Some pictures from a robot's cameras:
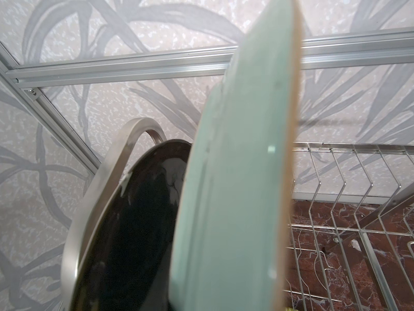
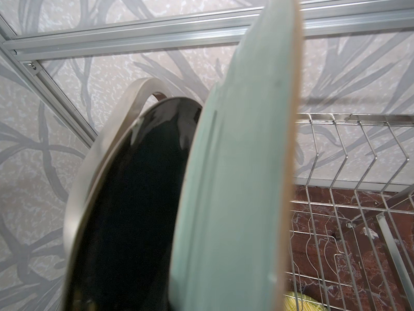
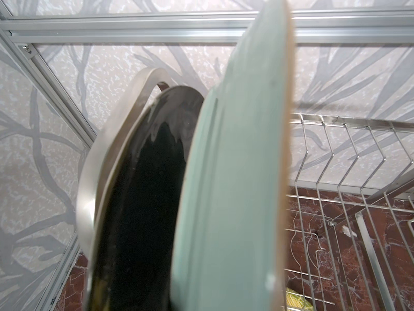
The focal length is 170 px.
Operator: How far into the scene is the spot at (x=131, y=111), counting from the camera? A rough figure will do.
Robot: It's about 110 millimeters away.
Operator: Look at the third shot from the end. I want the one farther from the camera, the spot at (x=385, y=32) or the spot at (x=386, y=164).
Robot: Farther: the spot at (x=386, y=164)
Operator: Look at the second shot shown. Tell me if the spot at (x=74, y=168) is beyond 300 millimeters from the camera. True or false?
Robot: True
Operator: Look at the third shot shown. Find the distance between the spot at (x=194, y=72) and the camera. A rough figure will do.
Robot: Roughly 342 millimeters from the viewpoint.
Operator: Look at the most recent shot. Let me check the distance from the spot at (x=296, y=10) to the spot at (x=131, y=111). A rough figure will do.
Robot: I'd say 281 millimeters.
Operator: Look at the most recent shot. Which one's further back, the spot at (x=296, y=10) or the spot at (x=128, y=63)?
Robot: the spot at (x=128, y=63)
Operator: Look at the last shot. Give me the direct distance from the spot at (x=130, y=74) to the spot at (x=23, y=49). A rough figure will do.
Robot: I get 200 millimeters.
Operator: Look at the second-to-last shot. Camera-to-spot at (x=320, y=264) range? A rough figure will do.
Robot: Around 401 millimeters.
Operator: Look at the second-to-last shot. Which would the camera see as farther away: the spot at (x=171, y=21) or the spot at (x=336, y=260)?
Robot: The more distant is the spot at (x=336, y=260).
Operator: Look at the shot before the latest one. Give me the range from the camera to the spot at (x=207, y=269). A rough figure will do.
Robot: The spot at (x=207, y=269) sits about 57 millimeters away.
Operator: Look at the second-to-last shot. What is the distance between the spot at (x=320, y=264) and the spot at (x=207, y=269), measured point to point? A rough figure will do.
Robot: Best guess: 463 millimeters.
